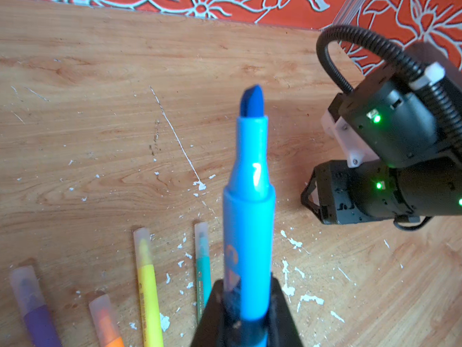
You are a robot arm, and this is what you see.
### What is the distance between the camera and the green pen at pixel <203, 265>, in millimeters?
245mm

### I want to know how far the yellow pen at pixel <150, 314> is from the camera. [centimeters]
20.8cm

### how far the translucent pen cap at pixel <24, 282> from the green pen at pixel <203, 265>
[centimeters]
15.0cm

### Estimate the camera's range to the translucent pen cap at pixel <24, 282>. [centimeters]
19.1cm

